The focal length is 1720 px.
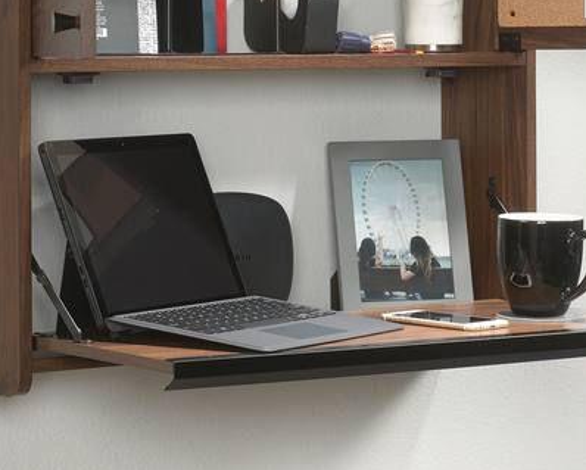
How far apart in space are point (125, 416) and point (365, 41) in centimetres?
64

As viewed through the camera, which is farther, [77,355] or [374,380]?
[374,380]

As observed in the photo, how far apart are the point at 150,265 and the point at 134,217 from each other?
71 mm

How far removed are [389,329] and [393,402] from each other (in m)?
0.41

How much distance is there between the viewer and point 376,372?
2209 mm

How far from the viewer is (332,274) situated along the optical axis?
8.60 feet

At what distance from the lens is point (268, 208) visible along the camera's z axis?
2554 millimetres

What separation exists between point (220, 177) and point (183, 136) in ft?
0.37

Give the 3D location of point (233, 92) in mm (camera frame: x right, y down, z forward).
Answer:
(-88, -212, 2546)

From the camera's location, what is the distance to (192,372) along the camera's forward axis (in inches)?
81.5

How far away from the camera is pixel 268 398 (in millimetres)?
2598

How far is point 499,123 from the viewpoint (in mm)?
2615

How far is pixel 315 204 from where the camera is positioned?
2614 millimetres

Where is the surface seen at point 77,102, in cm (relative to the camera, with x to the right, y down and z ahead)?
(-31, -19, 243)

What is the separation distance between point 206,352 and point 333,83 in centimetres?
64

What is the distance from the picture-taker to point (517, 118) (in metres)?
2.59

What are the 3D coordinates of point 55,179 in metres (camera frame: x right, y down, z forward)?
(-0.32, -0.08, 2.32)

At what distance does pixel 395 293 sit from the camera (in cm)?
259

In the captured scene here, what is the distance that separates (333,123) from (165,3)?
376 millimetres
